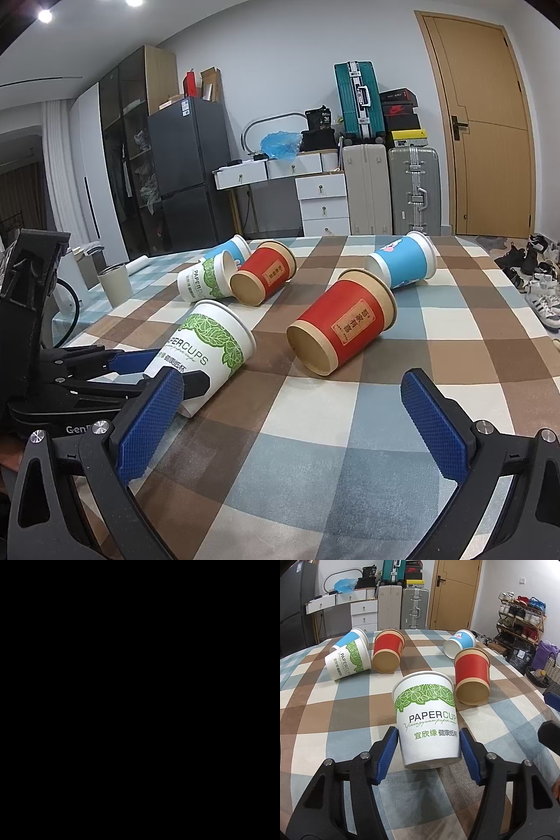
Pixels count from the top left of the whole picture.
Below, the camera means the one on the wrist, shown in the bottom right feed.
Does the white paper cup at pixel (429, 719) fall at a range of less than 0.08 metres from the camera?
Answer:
nope
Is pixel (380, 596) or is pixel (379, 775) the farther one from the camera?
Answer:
pixel (380, 596)
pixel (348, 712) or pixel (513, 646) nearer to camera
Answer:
pixel (348, 712)
